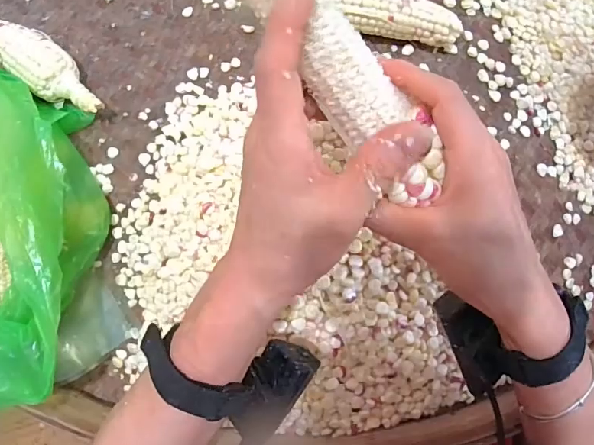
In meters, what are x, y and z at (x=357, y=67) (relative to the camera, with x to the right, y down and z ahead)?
(0.028, -0.067, 0.195)

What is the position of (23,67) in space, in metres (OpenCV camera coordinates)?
(-0.235, -0.151, 0.354)

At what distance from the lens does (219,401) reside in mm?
237

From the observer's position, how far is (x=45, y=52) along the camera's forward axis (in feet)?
1.171

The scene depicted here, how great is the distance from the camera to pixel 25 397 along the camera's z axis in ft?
0.852

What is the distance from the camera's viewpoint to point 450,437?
1.044 feet

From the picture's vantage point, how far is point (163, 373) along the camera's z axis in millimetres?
236

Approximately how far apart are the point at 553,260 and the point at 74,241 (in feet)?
1.319

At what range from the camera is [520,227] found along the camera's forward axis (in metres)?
0.208

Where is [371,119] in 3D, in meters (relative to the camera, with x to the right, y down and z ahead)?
(0.034, -0.046, 0.203)

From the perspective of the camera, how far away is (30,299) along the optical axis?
0.907 feet

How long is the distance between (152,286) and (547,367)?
11.83 inches

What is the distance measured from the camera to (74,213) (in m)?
0.332

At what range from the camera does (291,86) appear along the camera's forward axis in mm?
179
